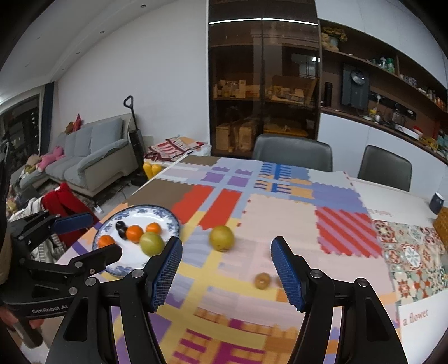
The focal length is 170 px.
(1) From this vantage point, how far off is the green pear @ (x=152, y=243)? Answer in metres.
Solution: roughly 0.281 metres
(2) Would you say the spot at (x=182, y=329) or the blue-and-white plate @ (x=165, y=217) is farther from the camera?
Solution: the blue-and-white plate @ (x=165, y=217)
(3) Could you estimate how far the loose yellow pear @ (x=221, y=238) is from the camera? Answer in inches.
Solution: roughly 11.8 inches
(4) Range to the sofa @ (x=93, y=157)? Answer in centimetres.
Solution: roughly 135.0 centimetres
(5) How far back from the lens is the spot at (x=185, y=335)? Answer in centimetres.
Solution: roughly 18.0 centimetres
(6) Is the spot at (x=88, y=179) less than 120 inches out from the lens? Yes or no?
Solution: yes
